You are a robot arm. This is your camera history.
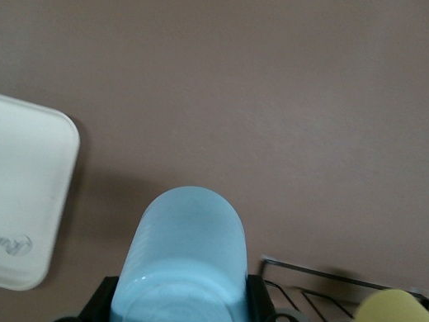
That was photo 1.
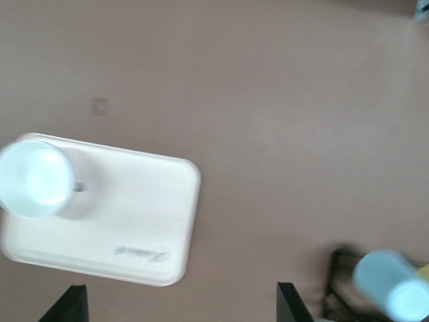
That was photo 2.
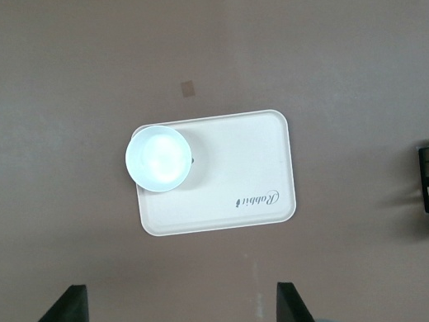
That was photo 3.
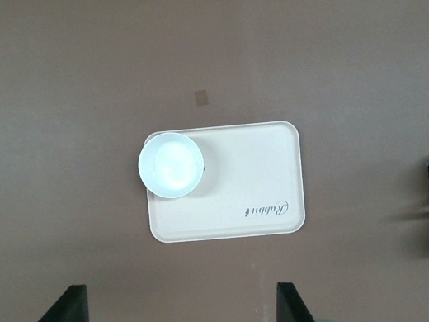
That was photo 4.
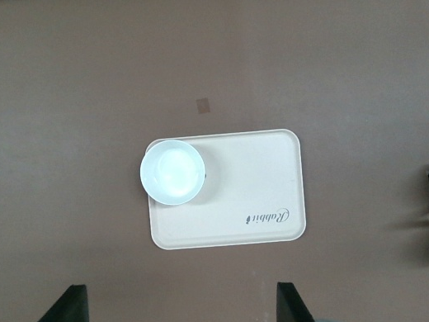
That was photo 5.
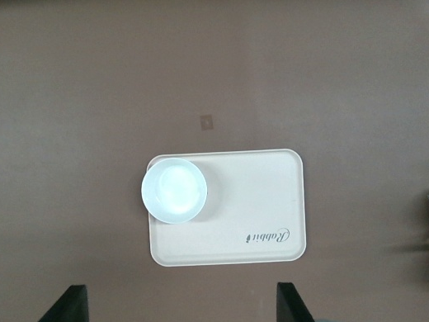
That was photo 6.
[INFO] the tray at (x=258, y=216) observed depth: 63 cm
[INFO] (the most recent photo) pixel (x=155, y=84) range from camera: 64 cm
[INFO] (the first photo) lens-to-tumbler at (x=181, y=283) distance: 12 cm
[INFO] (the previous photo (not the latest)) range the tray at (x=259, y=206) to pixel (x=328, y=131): 20 cm
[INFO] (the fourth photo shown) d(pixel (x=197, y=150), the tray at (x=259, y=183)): 14 cm
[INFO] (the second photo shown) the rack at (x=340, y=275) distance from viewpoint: 56 cm
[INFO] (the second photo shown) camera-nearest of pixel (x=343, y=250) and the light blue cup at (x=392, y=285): the light blue cup at (x=392, y=285)
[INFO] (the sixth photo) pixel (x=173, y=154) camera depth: 63 cm
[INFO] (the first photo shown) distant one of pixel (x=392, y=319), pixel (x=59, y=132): pixel (x=59, y=132)
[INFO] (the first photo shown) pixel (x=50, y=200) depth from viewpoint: 38 cm
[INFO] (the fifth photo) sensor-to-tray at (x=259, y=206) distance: 64 cm
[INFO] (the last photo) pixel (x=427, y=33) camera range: 65 cm
